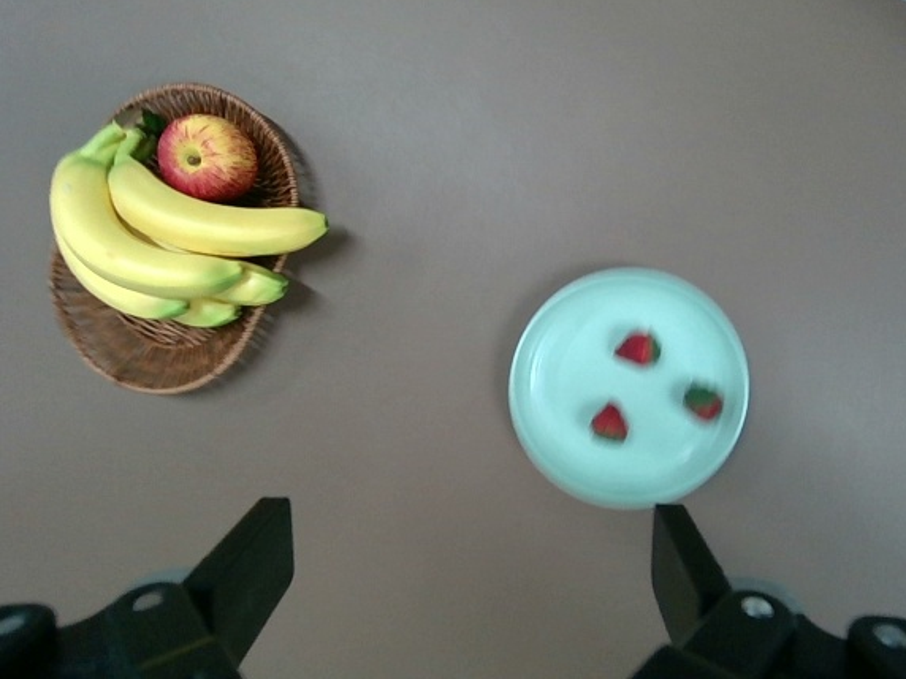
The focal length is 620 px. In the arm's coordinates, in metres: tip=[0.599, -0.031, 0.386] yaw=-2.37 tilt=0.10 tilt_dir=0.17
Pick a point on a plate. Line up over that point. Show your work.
Plate: at (567, 371)
Spot straight below the gripper: (536, 364)
Offset right in the image ≈ 0.026 m
Offset up in the image ≈ -0.007 m
Image right, in the arm's axes = (cos(yaw), sin(yaw)) = (cos(-2.37), sin(-2.37)) = (-0.717, -0.697)
Image up, in the arm's axes = (-sin(yaw), cos(yaw)) = (0.697, -0.717)
Move = offset right * image right + offset up * image up = 0.026 * (-0.717, -0.697) + (-0.007) * (0.697, -0.717) = (-0.024, -0.013) m
New position = tip + move = (0.599, -0.031) + (-0.024, -0.013) = (0.575, -0.044) m
Distance to move = sqrt((-0.024)^2 + (-0.013)^2) = 0.027 m
Lined up to begin with (within 0.02 m)? 0.027 >= 0.02, so no
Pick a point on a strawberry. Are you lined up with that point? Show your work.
Strawberry: at (639, 347)
Spot straight below the gripper: (536, 364)
Offset right in the image ≈ 0.087 m
Offset up in the image ≈ 0.015 m
Image right, in the arm's axes = (cos(yaw), sin(yaw)) = (cos(-2.37), sin(-2.37)) = (-0.717, -0.697)
Image up, in the arm's axes = (-sin(yaw), cos(yaw)) = (0.697, -0.717)
Move = offset right * image right + offset up * image up = 0.087 * (-0.717, -0.697) + 0.015 * (0.697, -0.717) = (-0.052, -0.071) m
New position = tip + move = (0.599, -0.031) + (-0.052, -0.071) = (0.547, -0.102) m
Distance to move = sqrt((-0.052)^2 + (-0.071)^2) = 0.088 m
Lined up (within 0.02 m)? 0.088 >= 0.02, so no
